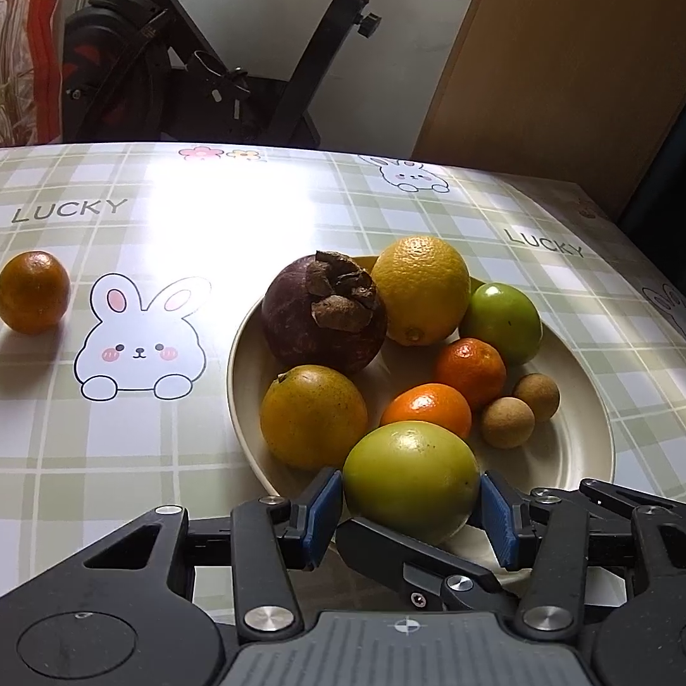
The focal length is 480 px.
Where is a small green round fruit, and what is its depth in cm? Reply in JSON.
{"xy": [412, 475], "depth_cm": 14.2}
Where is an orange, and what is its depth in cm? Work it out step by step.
Position in the image: (436, 404)
Endpoints: (392, 401), (471, 414)
Size in the image = √((471 − 392)² + (414 − 401)²) = 80 px
True size ≈ 3.5 cm
Distance = focal length × true size / size in the image = 480 × 3.5 / 80 = 21.0 cm
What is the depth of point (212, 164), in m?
0.354
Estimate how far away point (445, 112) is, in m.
0.575
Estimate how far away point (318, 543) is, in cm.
11.0
